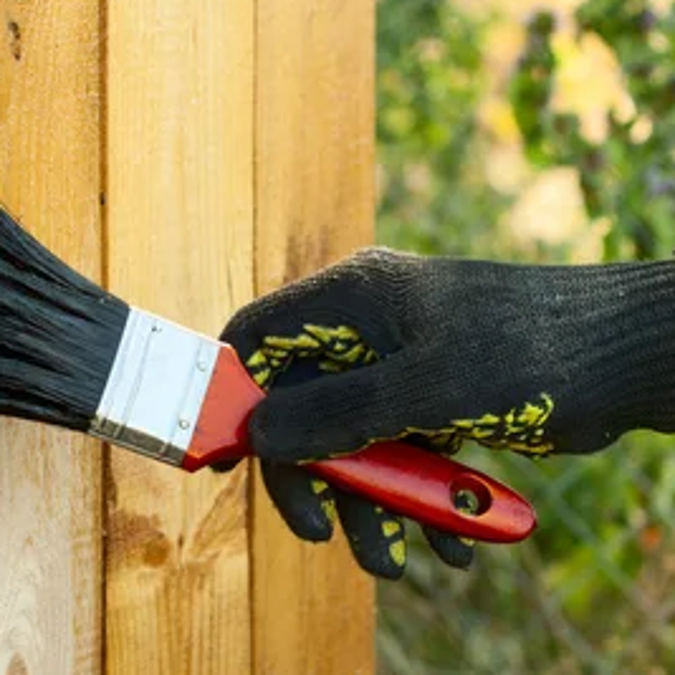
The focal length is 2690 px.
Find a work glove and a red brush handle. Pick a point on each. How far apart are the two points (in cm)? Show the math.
Work glove: at (461, 370), depth ≈ 99.7 cm
Red brush handle: at (367, 468), depth ≈ 100.7 cm
Difference across the image ≈ 5.0 cm
Depth difference = 100.7 − 99.7 = 1.0 cm
Distance = √(difference across the image² + depth difference²) = √(5.0² + 1.0²) = 5.1 cm
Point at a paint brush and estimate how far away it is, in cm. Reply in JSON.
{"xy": [150, 380], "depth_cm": 98.6}
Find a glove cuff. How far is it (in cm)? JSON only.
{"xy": [640, 347], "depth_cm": 101.8}
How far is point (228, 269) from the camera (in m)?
1.097
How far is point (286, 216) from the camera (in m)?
1.127
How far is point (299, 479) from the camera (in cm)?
101.7
